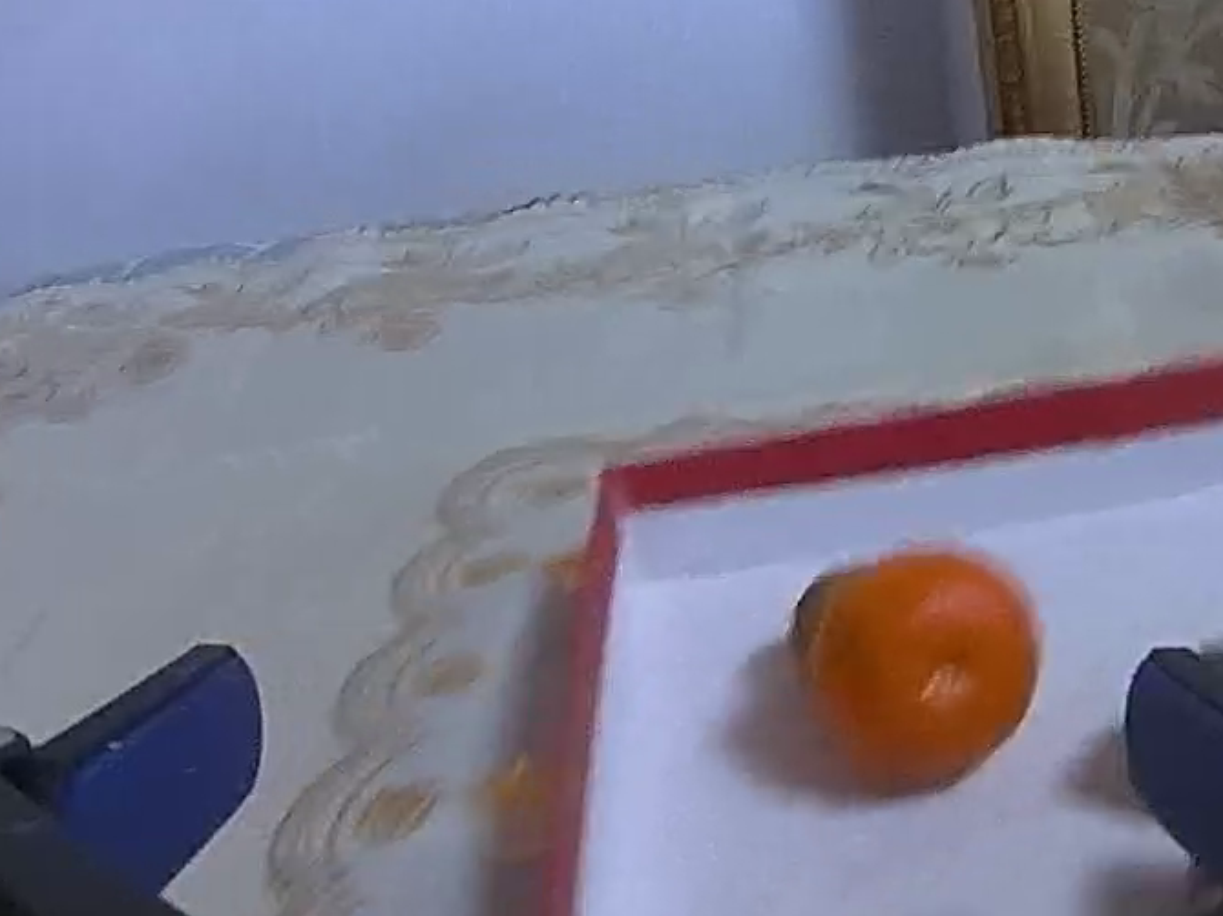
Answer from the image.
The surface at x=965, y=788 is 0.000 metres above the table.
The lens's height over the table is 0.185 metres.
